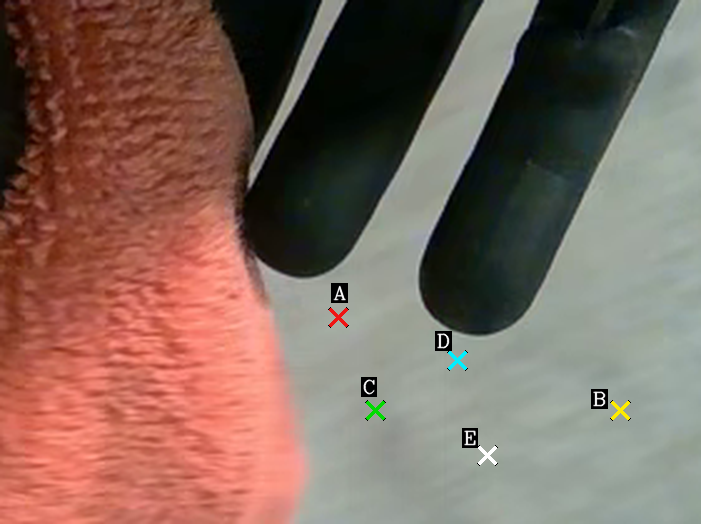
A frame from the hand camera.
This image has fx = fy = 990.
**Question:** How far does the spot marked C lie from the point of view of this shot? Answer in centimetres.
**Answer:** 49.3cm.

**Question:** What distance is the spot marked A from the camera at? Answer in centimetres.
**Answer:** 49.4cm.

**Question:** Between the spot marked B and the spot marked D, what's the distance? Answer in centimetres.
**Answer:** 8.0cm.

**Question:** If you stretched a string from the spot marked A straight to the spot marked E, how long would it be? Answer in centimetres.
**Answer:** 9.9cm.

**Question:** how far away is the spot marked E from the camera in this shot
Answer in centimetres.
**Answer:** 49.6cm.

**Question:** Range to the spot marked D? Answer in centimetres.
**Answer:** 49.6cm.

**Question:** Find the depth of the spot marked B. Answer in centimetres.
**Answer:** 50.0cm.

